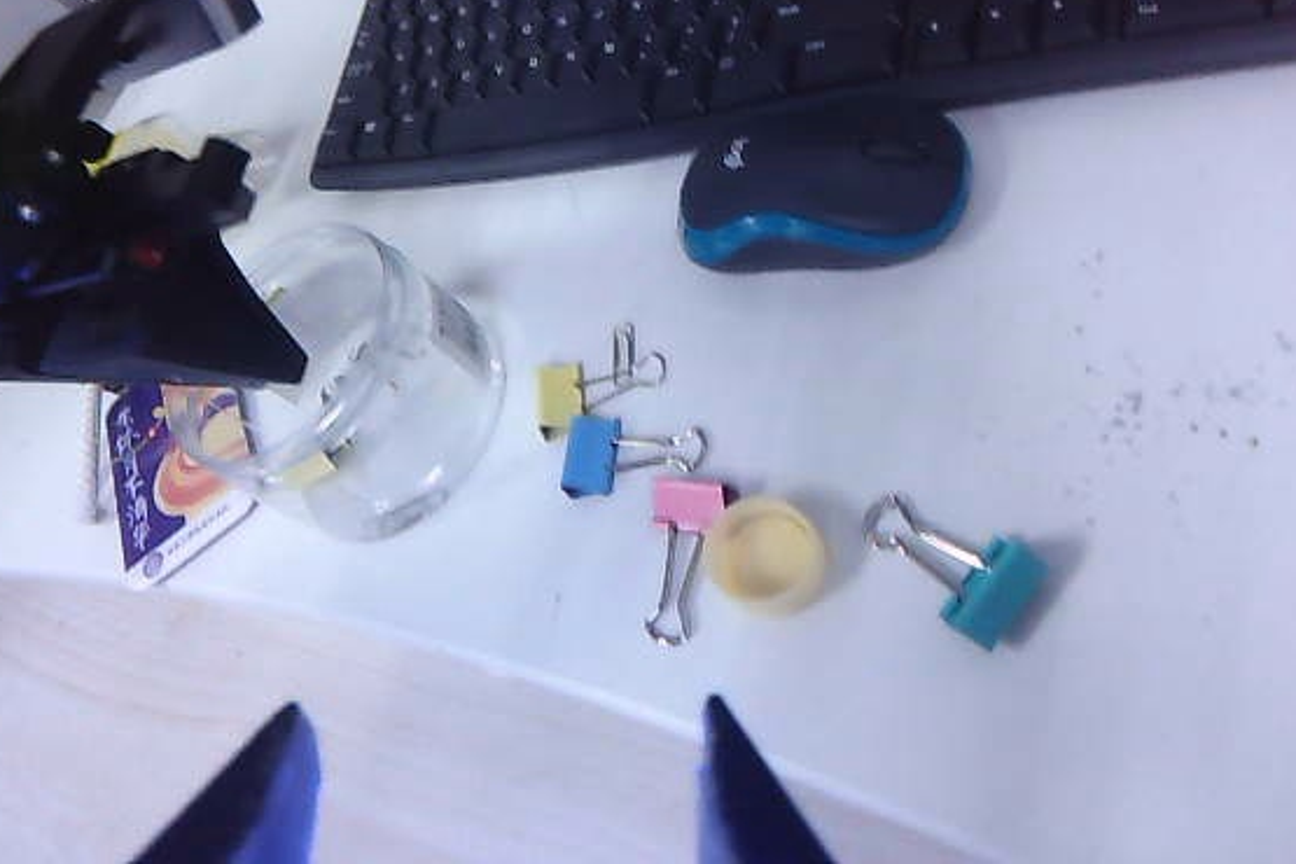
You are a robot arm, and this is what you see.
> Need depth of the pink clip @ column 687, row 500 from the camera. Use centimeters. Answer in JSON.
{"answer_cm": 32}
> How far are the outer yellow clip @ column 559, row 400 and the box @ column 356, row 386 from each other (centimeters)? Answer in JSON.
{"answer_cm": 7}
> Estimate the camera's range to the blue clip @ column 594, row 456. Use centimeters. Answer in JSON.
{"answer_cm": 35}
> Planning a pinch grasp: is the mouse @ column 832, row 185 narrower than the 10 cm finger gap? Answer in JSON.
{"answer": true}
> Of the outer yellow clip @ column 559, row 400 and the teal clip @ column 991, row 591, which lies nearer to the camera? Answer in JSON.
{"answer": "teal clip"}
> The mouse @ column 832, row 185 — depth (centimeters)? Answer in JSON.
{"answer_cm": 33}
